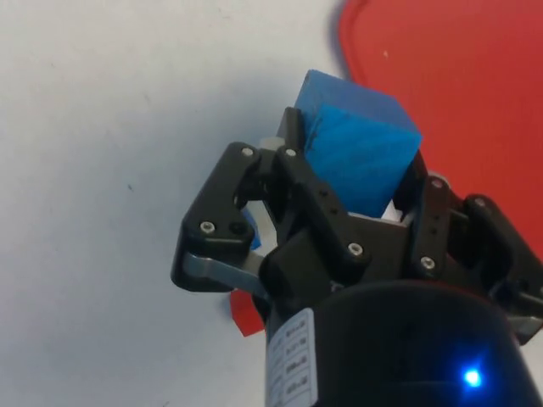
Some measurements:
(1) how far away is the spot at (270, 236) from the camera in this shot
Solution: 0.410 meters.
(2) how far away is the spot at (36, 303) from the camera in this shot
Solution: 0.413 meters.
(3) how far away is the spot at (69, 393) from the camera in this shot
Solution: 0.470 meters.
(4) how far away is the tray @ (458, 93) from the camera in this shot
Solution: 0.362 meters.
